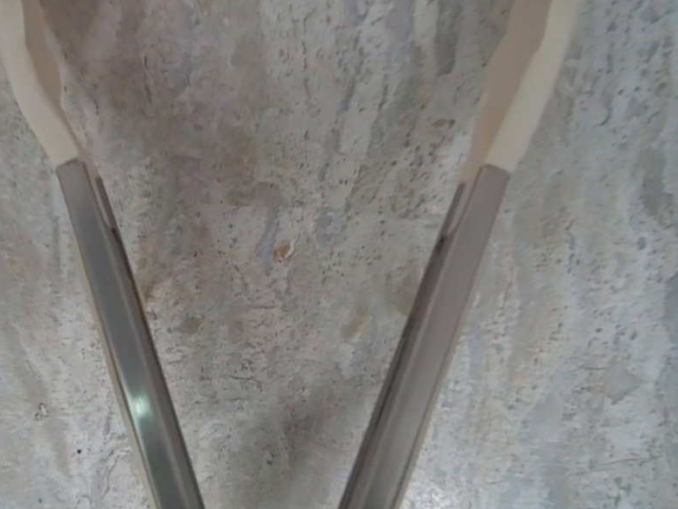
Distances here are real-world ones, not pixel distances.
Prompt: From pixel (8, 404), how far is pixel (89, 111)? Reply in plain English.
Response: Estimated: 8.4 centimetres.

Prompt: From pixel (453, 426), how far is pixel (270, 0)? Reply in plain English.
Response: Estimated: 12.2 centimetres.

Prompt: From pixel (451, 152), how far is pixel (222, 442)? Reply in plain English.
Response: Estimated: 10.0 centimetres.

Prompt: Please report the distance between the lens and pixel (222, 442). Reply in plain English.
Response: Close to 16.4 centimetres.

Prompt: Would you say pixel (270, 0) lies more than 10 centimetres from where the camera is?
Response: Yes

